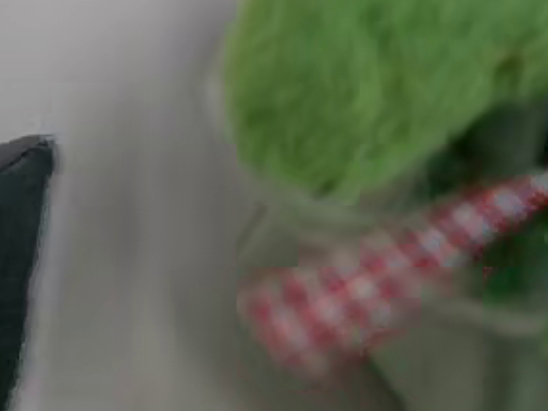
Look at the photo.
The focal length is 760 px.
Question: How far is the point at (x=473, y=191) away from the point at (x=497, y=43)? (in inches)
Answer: Straight line: 0.6 inches.

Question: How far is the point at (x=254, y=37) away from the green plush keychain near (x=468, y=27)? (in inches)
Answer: Straight line: 0.9 inches.

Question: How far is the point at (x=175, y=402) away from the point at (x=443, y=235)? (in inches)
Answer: Straight line: 3.3 inches.

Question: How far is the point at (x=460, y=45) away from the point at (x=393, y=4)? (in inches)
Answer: Straight line: 0.3 inches.

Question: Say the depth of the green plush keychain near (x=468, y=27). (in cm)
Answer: Looks like 8.0 centimetres.

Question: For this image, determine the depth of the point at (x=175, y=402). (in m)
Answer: Maybe 0.149 metres.

